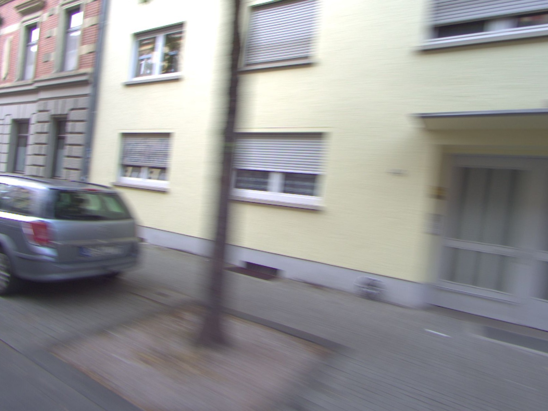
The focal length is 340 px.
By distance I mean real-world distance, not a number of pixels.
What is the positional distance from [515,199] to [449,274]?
5.04 feet

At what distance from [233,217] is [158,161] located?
21.7ft

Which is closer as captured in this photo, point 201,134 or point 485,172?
point 485,172

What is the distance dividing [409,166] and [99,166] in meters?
8.86

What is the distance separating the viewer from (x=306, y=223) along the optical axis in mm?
6734

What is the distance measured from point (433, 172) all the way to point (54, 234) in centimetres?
559

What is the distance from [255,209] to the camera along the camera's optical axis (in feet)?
24.1

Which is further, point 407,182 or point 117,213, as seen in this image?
point 407,182

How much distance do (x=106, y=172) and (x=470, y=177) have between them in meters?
9.40

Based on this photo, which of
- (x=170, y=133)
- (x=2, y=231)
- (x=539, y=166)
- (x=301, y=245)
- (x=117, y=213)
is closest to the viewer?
(x=2, y=231)

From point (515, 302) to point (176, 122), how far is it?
26.0 ft

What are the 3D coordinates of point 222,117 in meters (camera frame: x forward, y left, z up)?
(3.19, 0.49, 0.79)

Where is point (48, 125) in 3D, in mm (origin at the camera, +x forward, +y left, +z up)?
(11560, 7761, 2656)

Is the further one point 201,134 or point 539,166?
point 201,134

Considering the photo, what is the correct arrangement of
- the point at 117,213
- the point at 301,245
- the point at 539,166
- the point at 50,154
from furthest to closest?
the point at 50,154, the point at 301,245, the point at 539,166, the point at 117,213

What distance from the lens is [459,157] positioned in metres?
5.87

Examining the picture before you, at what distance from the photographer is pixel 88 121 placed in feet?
34.5

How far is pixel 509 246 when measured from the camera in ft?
17.9

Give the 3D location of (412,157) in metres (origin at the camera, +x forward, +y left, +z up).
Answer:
(5.82, -2.37, 0.79)

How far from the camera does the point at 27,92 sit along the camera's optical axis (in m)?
12.8

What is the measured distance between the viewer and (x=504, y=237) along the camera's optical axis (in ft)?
18.0

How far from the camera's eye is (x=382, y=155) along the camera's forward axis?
6.08 meters

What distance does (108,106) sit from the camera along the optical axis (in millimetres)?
10179
